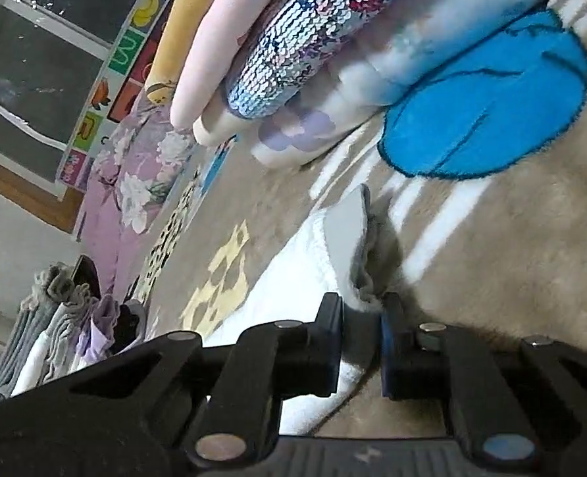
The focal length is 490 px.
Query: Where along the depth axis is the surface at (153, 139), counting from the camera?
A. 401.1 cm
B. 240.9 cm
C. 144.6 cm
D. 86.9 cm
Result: C
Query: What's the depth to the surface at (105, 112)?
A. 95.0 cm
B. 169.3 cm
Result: B
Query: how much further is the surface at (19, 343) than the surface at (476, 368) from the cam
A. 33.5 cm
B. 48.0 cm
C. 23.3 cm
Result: B
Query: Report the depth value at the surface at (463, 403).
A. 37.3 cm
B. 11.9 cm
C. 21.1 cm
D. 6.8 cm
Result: D
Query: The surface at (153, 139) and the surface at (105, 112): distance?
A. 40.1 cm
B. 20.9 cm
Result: A
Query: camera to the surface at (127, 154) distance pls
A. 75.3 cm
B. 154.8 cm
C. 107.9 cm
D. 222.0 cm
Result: B
